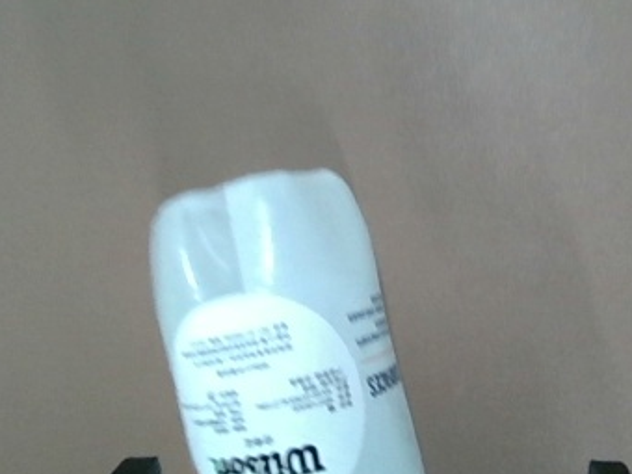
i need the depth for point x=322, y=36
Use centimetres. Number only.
29.4
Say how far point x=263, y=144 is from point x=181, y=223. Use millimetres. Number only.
95
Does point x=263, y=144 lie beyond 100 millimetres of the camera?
yes
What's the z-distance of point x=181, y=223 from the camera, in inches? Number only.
8.3
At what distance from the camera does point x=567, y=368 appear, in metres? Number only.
0.270
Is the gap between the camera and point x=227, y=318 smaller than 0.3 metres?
yes
